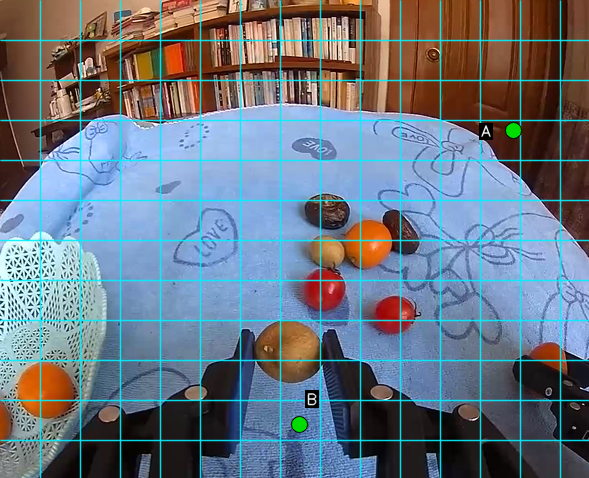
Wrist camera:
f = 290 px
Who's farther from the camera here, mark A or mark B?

Mark A

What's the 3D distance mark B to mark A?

~149.6 cm

